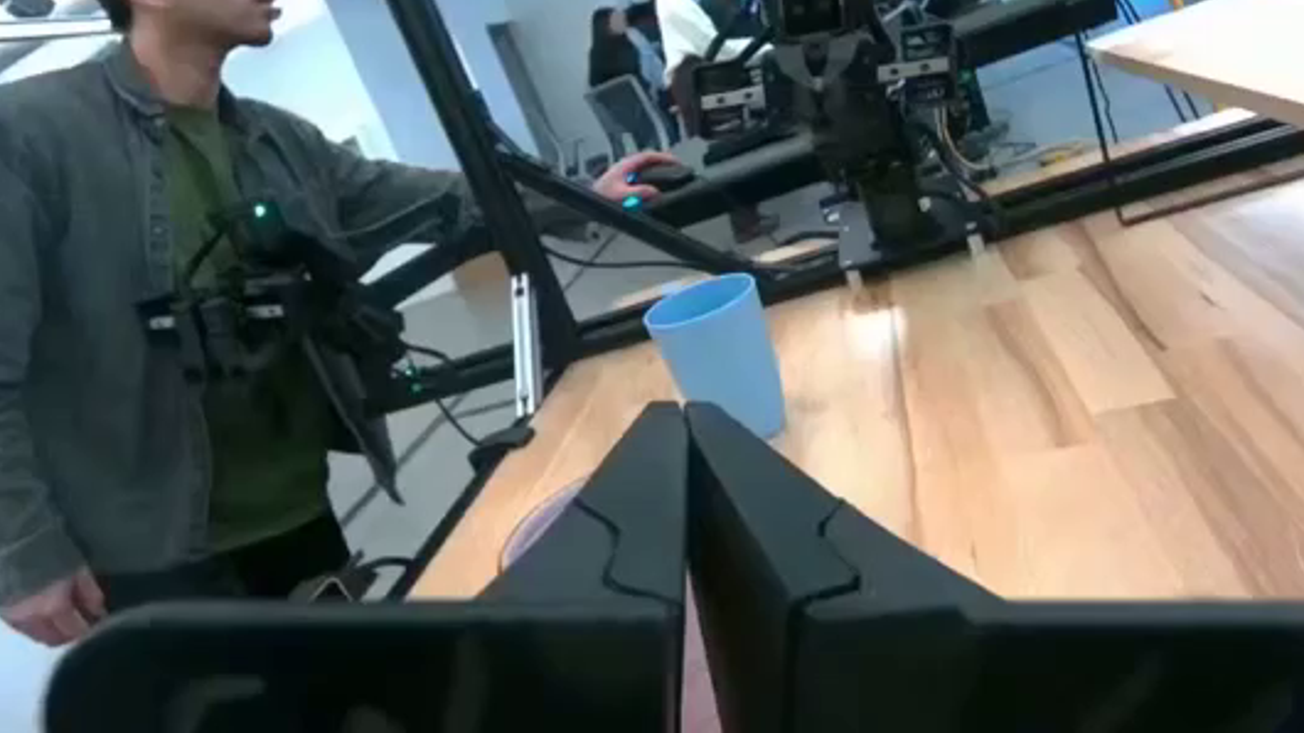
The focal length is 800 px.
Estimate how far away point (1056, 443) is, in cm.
41.8
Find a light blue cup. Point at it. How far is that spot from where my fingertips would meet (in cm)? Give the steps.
Where the fingertips would meet: pixel (695, 431), depth ≈ 10.9 cm
Light blue cup: pixel (707, 325), depth ≈ 50.4 cm
Ahead = object depth − fingertip depth = 50.4 − 10.9 = 39.5 cm
Right of the fingertips ≈ 4.6 cm
Down from the fingertips ≈ 0.1 cm
Total distance = √(ahead² + right² + down²) = √(39.5² + 4.6² + 0.1²) = 39.8 cm
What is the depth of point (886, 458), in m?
0.466
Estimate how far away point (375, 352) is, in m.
0.943
